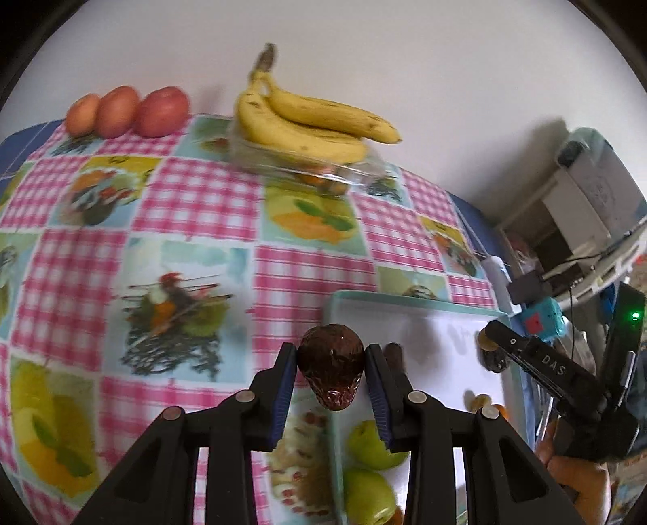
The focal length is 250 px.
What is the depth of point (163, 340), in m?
0.15
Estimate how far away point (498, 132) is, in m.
0.34
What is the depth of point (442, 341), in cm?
24.8
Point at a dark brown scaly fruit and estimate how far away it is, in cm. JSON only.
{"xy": [330, 363], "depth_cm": 10.2}
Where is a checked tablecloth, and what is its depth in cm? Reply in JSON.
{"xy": [190, 210], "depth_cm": 19.6}
